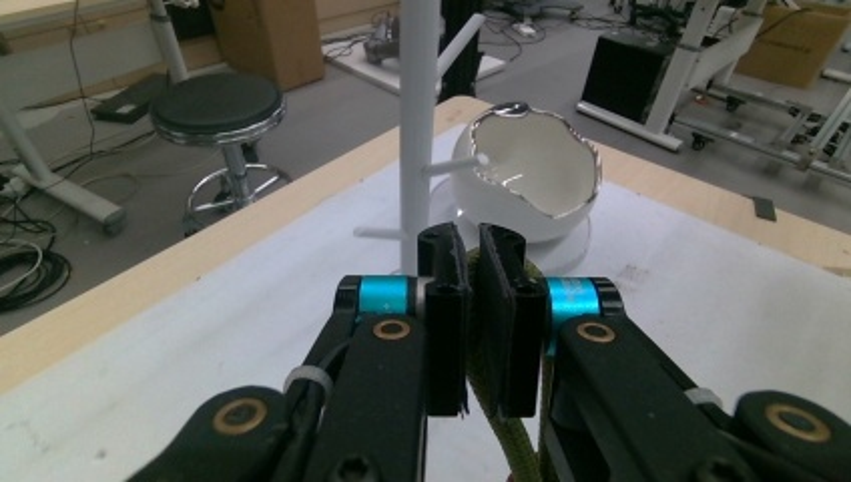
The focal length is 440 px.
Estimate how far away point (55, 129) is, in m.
1.801
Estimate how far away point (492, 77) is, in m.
2.422
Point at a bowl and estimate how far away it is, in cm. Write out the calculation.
Pixel: (554, 195)
Edges: (454, 147), (594, 196)
Span in the image = sqrt((594 - 454)^2 + (196 - 147)^2) = 148 px
Physical span: about 13.2 cm
Distance from the camera = focal length * physical span / span in the image = 440 * 13.2 / 148 = 39.2 cm
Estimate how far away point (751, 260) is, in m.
0.431
